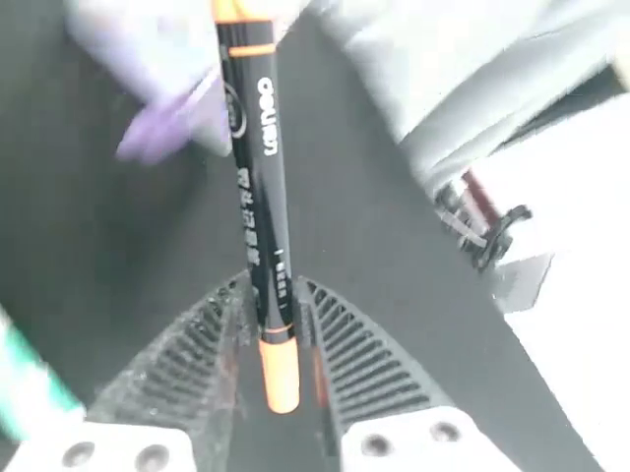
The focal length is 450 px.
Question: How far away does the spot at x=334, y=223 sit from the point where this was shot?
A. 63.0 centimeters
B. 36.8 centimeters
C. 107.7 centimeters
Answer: B. 36.8 centimeters

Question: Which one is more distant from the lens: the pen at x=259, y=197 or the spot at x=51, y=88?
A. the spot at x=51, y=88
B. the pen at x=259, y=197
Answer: A. the spot at x=51, y=88

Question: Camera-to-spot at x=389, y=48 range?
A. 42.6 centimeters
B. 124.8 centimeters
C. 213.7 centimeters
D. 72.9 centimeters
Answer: A. 42.6 centimeters

